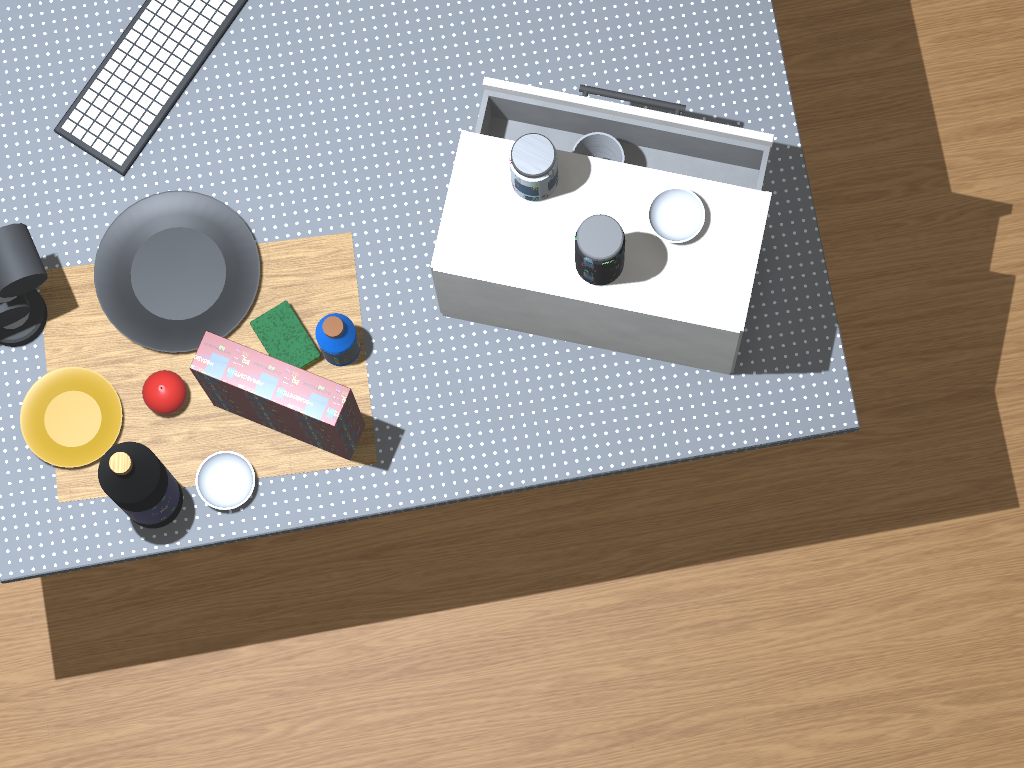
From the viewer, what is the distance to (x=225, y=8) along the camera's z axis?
171.23 inches

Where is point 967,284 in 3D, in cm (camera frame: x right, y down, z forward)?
(78.7, -17.2, 490.0)

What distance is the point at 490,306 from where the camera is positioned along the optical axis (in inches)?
162.52

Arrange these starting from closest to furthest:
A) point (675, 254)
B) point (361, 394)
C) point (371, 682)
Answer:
point (675, 254)
point (361, 394)
point (371, 682)

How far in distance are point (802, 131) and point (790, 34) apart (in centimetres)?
17.9

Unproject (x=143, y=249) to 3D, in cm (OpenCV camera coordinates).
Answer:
(-55.7, -20.3, 428.7)

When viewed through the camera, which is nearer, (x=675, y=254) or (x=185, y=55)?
(x=675, y=254)

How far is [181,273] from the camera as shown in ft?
14.035

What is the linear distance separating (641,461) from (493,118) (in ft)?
1.812

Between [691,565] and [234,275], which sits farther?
[691,565]

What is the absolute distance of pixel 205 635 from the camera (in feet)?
15.781

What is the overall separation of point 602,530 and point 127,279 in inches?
39.57

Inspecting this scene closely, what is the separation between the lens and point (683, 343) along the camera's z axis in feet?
13.424

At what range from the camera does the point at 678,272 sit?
397.3 centimetres

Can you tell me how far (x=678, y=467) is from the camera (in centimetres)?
484.8

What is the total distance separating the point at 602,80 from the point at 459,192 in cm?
43.2

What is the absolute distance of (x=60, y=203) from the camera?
4.311m
